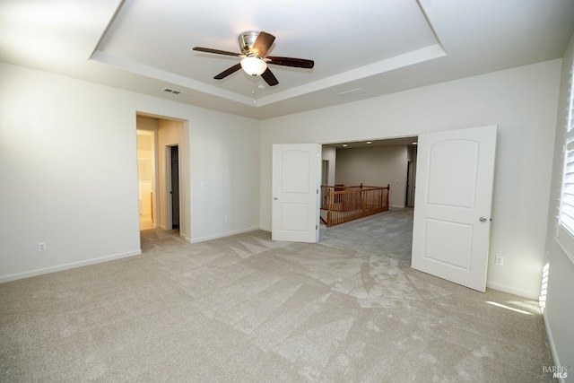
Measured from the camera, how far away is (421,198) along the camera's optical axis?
353cm

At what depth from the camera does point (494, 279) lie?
3.05m

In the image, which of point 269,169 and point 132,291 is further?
point 269,169

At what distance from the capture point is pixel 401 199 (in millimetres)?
10188

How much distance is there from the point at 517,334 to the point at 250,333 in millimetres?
2389

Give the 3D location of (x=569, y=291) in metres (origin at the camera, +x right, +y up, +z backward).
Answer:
(2.03, -0.71, -1.72)

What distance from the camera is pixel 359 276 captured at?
10.9 feet

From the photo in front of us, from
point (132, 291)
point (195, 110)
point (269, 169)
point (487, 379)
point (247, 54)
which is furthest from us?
point (269, 169)

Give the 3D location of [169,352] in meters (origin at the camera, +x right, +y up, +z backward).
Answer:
(-0.92, -1.27, -1.89)

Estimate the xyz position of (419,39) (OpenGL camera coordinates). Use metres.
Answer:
(1.42, 1.64, -2.58)

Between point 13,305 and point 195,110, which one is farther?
point 195,110

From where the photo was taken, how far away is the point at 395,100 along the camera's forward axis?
152 inches

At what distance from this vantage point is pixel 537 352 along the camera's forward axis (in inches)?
76.6

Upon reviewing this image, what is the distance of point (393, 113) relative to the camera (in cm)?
390

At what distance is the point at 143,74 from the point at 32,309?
2.99 m

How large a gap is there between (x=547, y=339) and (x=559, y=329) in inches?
15.0

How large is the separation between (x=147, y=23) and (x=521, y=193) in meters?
4.56

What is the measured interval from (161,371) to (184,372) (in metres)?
0.16

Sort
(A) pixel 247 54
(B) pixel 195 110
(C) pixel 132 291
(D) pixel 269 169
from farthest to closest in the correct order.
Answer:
(D) pixel 269 169
(B) pixel 195 110
(C) pixel 132 291
(A) pixel 247 54

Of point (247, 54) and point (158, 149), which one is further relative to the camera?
point (158, 149)

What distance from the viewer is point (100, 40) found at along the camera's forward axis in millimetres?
2525

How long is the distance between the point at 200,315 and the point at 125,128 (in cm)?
325

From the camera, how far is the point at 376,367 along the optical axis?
5.80 feet
